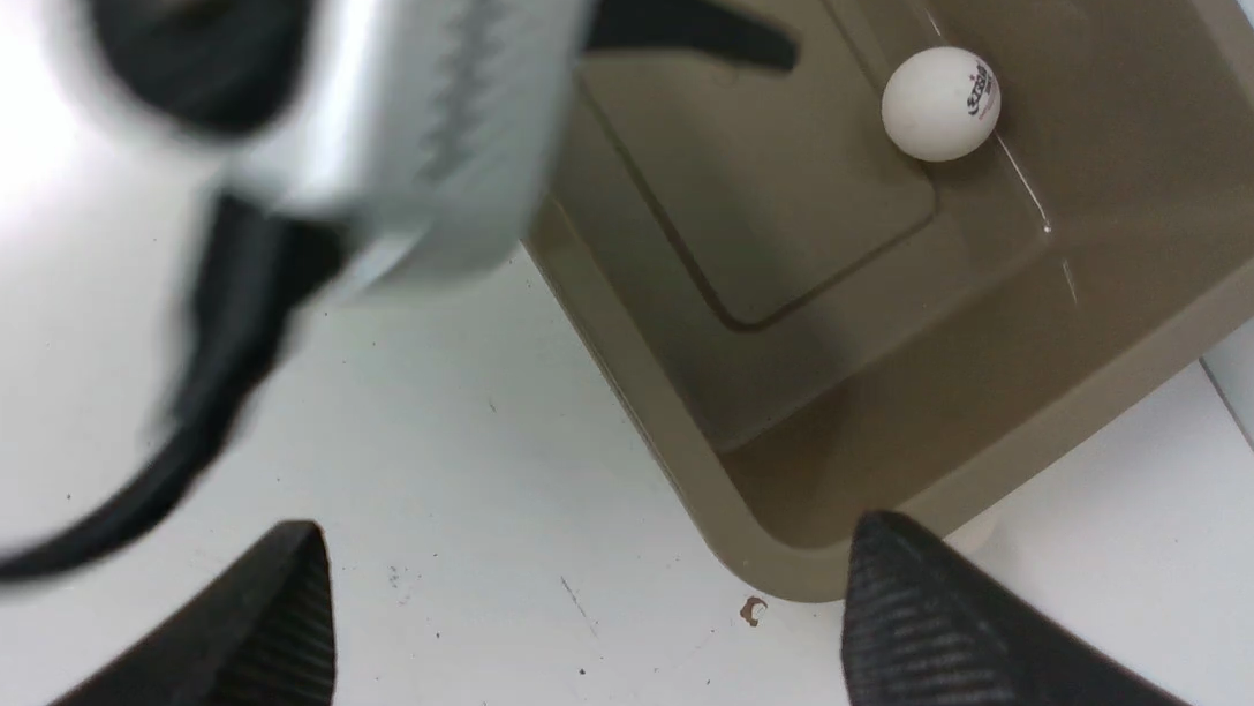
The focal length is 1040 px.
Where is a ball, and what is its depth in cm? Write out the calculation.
Pixel: (942, 94)
Opposite edges: (941, 47), (941, 160)
Apparent size = 160 − 47 = 113 px
Actual size ≈ 3.8 cm
Distance = focal length × actual size / apparent size = 1040 × 3.8 / 113 = 35.0 cm
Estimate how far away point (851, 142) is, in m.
0.389
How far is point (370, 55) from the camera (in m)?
0.141
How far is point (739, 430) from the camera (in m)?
0.369
